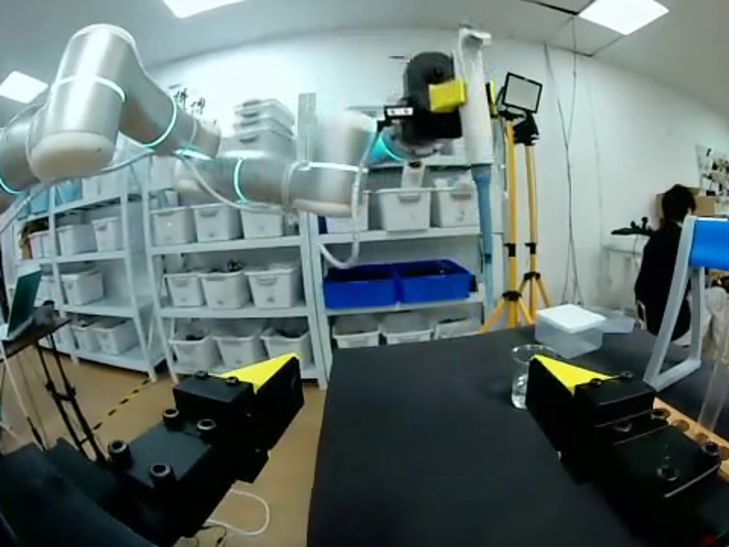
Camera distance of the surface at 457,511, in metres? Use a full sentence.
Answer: The camera sees the surface at 457,511 at a depth of 0.244 m.
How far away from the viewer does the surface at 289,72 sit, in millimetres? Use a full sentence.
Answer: The surface at 289,72 is at a depth of 2132 mm.
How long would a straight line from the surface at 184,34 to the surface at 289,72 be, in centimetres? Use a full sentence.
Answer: The surface at 289,72 lies at a distance from the surface at 184,34 of about 103.3 cm.
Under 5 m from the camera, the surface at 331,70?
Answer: yes
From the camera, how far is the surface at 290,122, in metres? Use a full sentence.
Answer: The camera is separated from the surface at 290,122 by 1.951 m.
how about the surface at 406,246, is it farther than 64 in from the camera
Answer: yes
